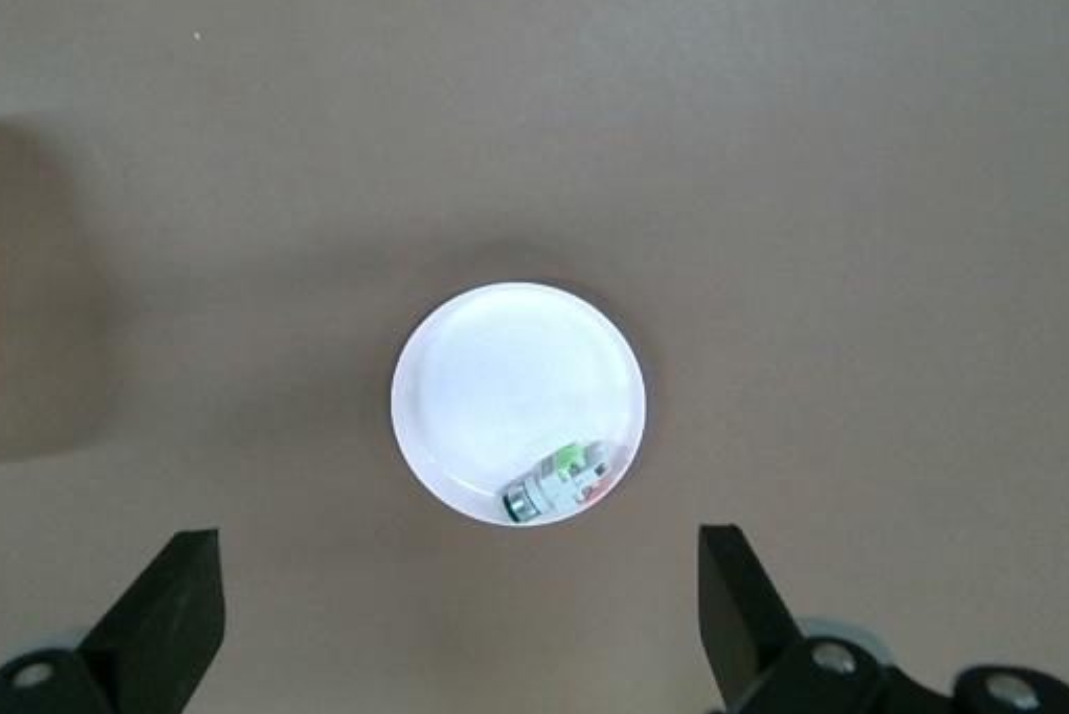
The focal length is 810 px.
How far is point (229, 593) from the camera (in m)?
0.641
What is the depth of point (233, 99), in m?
0.581
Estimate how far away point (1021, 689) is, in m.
0.094
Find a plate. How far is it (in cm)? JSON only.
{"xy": [515, 371], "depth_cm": 59.7}
